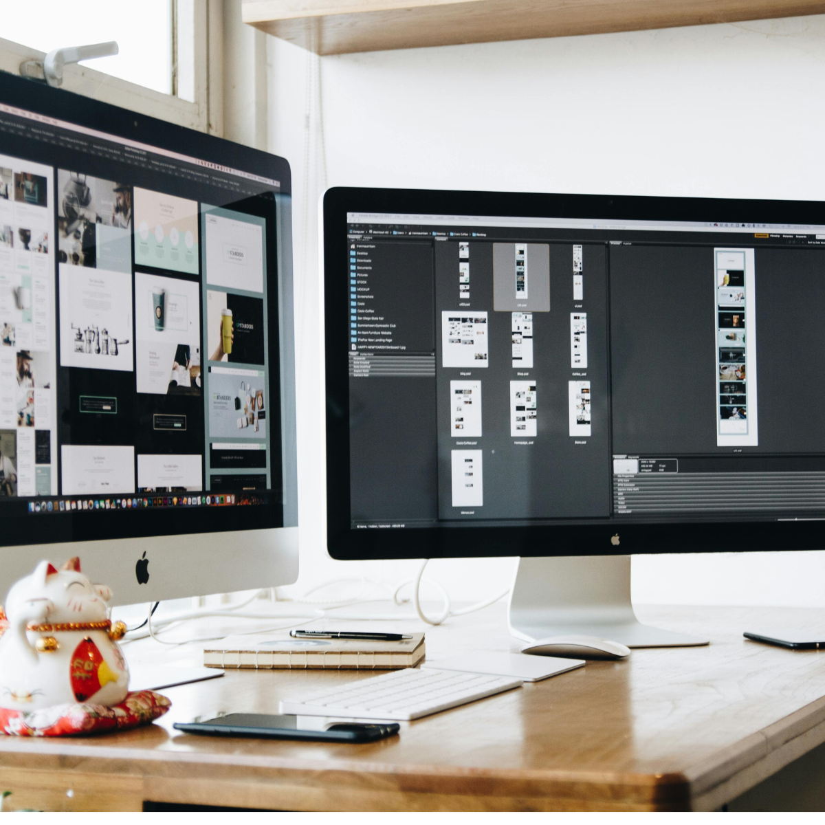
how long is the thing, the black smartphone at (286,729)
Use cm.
roughly 16.4 cm

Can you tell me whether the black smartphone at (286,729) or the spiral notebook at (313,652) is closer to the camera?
the black smartphone

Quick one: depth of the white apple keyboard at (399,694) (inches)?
roughly 44.4 in

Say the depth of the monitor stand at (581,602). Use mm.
roughly 1444 mm

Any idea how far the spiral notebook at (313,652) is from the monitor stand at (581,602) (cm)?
roughly 30.3 cm

